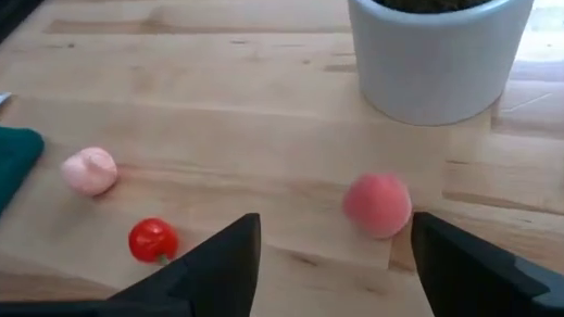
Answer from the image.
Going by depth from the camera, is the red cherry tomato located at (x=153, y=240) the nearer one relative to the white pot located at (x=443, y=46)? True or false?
false
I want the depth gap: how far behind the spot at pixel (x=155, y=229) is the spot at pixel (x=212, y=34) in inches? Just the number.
5.0
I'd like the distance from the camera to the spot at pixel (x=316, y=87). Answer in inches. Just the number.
10.0
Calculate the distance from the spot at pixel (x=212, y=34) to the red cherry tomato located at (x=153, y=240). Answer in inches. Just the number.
8.1
